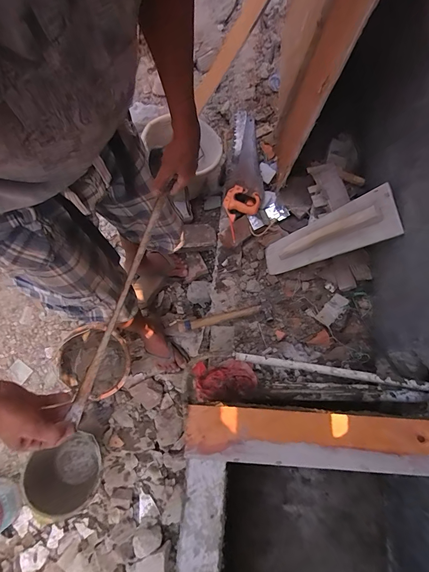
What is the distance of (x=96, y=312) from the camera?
33.81 inches

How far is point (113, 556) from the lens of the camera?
111.6 cm

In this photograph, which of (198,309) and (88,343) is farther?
(198,309)

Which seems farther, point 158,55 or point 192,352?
point 192,352

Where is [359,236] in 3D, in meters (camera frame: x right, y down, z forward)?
(0.451, -0.153, 1.071)

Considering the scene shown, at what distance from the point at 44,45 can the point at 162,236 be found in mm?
691

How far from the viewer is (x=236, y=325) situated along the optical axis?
122.4 centimetres

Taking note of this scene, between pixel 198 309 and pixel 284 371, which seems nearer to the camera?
pixel 284 371

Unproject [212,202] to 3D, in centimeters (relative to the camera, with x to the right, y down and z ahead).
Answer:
(-0.9, -35.6, 146.4)

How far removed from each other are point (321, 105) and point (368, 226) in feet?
1.22

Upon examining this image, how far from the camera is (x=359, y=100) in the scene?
3.955 feet

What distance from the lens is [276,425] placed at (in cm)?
69.4

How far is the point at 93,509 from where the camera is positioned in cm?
118.0

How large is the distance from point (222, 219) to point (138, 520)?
110.6cm

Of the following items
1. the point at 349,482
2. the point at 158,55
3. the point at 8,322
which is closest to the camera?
the point at 158,55

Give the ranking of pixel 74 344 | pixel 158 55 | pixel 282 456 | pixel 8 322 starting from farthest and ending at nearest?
pixel 8 322 → pixel 74 344 → pixel 282 456 → pixel 158 55

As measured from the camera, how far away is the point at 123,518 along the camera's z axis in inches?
46.10

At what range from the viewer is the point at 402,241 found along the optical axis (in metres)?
0.99

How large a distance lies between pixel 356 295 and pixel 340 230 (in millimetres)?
232

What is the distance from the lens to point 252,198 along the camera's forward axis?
131.4 centimetres

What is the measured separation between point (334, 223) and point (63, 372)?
1.03 m

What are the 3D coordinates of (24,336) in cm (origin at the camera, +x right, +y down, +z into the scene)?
(-73.1, 19.3, 132.1)

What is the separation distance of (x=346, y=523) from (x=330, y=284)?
2.352 feet
